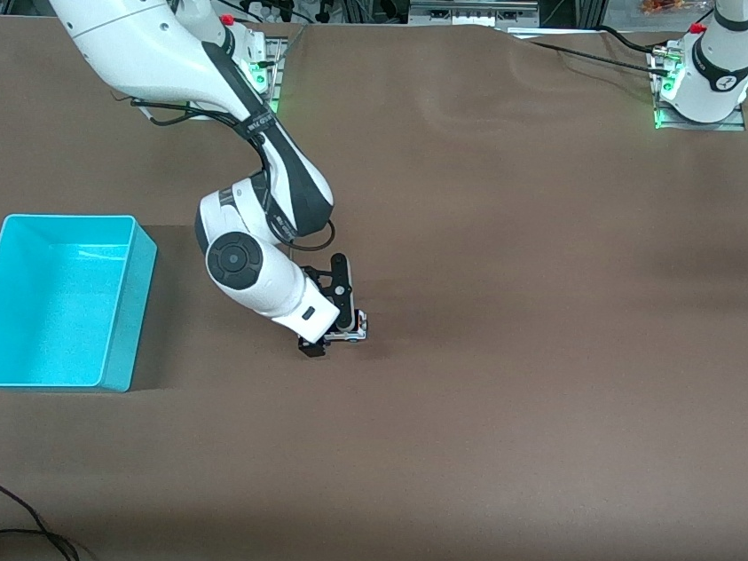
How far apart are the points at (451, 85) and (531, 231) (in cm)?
38.4
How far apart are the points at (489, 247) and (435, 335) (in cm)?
21.1
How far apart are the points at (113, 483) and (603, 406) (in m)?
0.877
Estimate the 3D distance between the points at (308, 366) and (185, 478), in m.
0.282
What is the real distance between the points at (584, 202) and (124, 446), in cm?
98.3
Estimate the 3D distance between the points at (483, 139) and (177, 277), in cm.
67.7
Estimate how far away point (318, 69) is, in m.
1.294
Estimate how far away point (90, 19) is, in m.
0.600
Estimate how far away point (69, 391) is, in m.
1.059
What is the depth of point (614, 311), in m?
1.111
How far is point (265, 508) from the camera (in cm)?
99.6
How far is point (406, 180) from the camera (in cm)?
120.4
